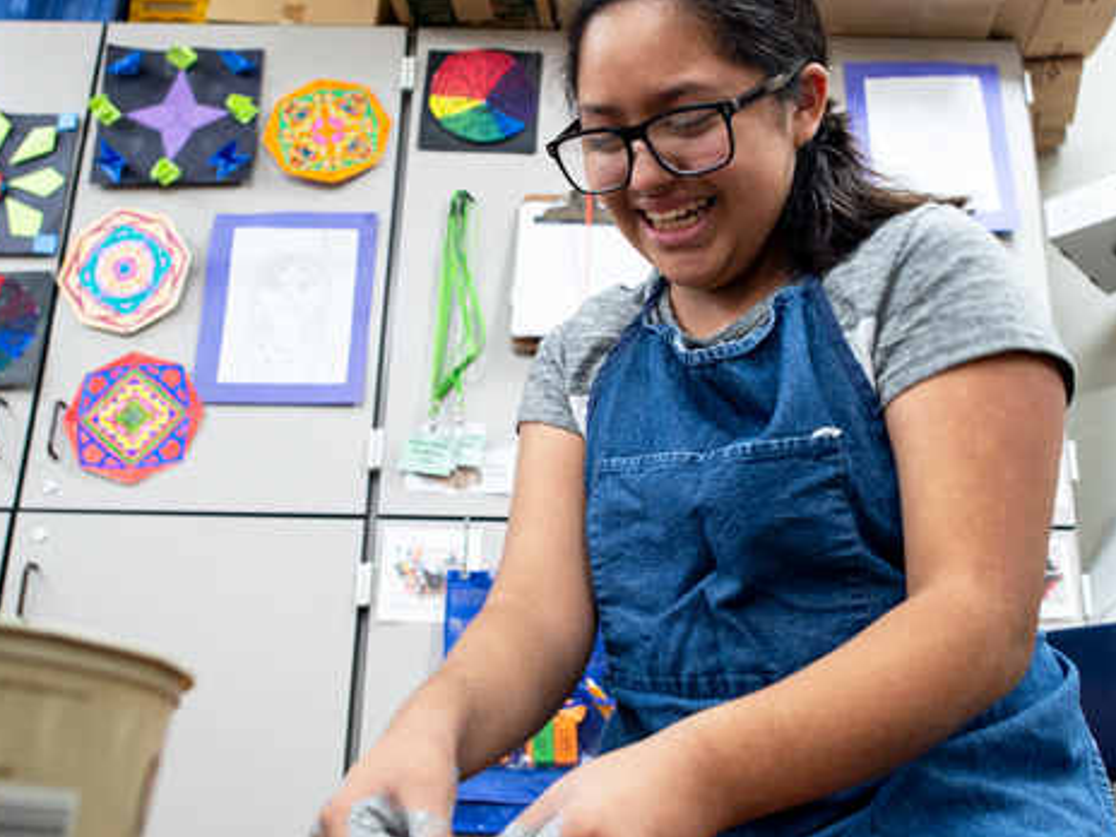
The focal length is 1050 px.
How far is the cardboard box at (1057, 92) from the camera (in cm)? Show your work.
Edges: (1052, 58), (1052, 127)
Physical size: about 14.2 cm
Size in the image = 127 - 58 = 69 px
Depth = focal length * physical size / size in the image = 1050 * 14.2 / 69 = 216.1 cm
